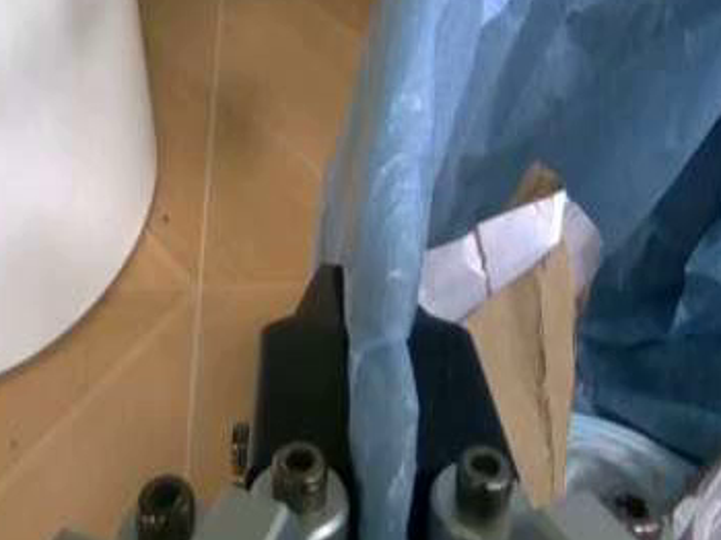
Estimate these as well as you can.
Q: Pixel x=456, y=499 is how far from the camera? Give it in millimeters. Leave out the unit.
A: 90
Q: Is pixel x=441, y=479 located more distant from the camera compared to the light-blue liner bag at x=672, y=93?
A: No
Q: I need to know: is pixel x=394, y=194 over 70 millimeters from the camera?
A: Yes
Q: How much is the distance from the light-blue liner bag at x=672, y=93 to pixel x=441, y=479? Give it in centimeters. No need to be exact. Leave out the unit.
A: 14
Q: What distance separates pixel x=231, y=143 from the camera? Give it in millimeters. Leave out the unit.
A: 633
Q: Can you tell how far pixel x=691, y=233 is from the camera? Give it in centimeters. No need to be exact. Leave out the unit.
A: 23
